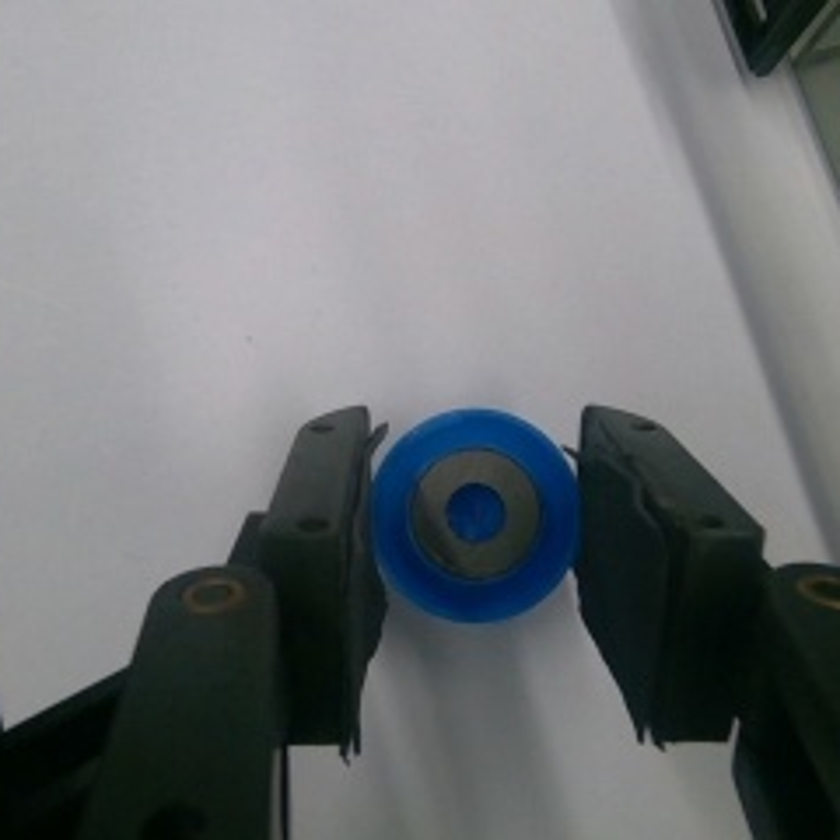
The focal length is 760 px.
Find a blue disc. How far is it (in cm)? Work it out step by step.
Position in the image: (474, 481)
Edges: (474, 411), (474, 621)
Apparent size = 621 - 411 = 210 px
True size ≈ 2.5 cm
Distance from the camera = focal length · true size / apparent size = 760 · 2.5 / 210 = 9.0 cm
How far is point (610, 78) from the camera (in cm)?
13.0
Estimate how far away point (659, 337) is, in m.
0.122
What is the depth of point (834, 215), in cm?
12.6
